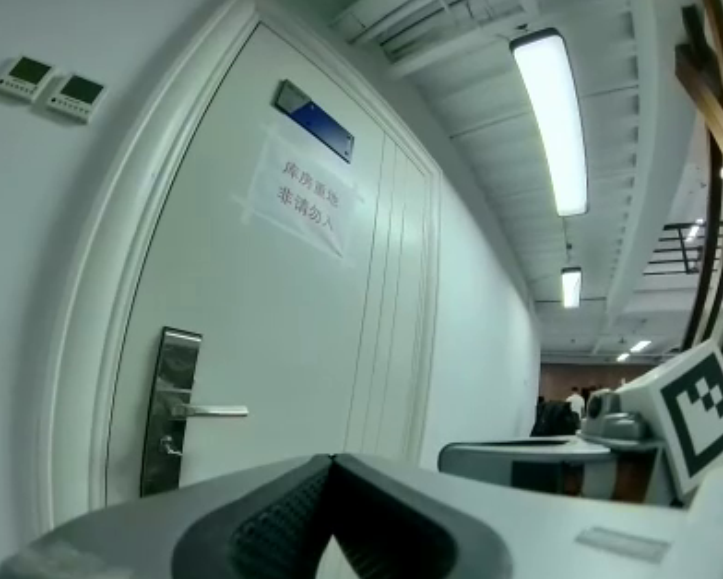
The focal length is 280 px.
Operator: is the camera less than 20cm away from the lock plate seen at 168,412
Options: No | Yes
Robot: No
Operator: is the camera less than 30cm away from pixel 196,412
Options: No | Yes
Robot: No
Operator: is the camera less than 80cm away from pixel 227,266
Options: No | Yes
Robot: Yes
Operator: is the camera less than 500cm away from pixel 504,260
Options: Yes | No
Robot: Yes
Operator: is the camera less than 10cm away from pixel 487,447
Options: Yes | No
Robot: No
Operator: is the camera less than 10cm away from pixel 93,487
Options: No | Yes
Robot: No
